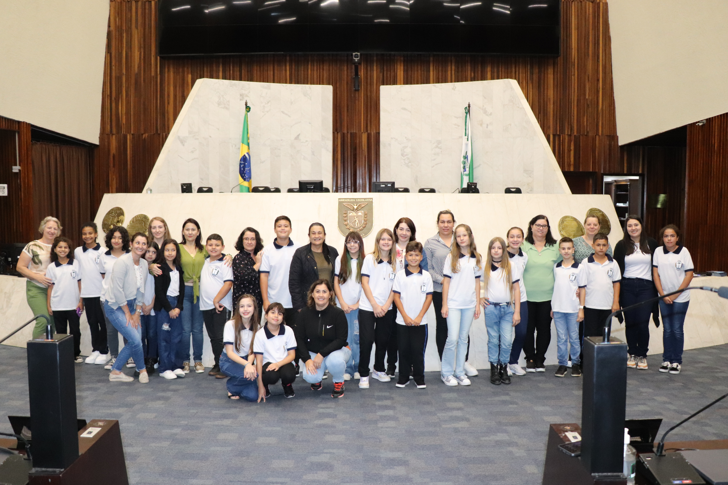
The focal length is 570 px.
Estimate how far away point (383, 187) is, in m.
7.82
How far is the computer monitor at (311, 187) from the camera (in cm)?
800.0
